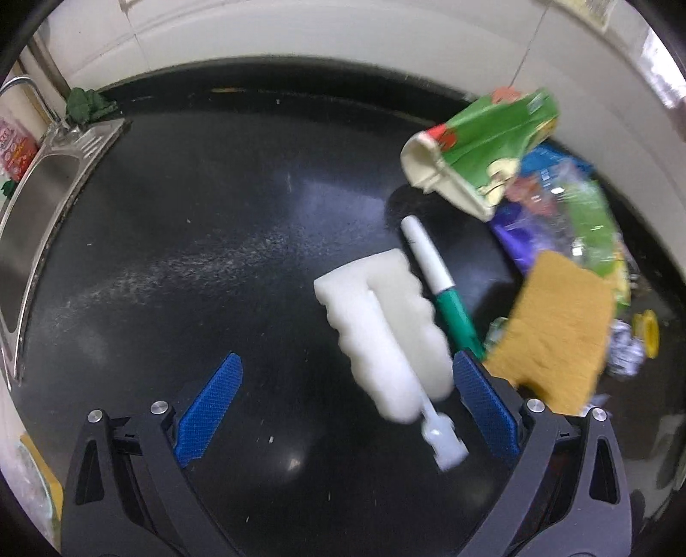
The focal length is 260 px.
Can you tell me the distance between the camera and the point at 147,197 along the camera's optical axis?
0.573ft

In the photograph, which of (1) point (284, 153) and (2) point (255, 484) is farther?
(1) point (284, 153)

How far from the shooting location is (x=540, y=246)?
156 mm

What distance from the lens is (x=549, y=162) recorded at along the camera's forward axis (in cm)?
16.2

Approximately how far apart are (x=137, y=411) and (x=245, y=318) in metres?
0.111

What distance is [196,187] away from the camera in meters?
0.176

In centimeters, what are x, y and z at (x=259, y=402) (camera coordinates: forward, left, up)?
(13.2, 4.8, -7.0)

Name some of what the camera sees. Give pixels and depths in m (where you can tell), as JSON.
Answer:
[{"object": "crushed green carton", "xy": [479, 145], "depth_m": 0.127}, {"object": "steel sink", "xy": [38, 201]}, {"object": "green-and-white marker", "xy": [437, 279], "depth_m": 0.148}, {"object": "black counter", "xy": [193, 239], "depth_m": 0.162}, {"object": "yellow sponge", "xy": [557, 330], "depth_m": 0.102}, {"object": "white foam brush", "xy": [386, 330], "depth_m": 0.120}]

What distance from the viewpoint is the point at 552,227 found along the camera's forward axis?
0.521 feet

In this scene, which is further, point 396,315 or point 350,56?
point 350,56

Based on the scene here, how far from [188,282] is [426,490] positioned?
0.663 ft

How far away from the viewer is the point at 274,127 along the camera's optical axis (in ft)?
0.650

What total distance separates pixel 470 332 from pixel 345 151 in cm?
15.8

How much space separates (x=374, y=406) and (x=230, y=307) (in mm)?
102

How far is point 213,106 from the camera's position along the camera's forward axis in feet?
0.700

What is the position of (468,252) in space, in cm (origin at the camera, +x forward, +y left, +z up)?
(16.5, -8.5, 1.7)

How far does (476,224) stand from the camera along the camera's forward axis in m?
0.172
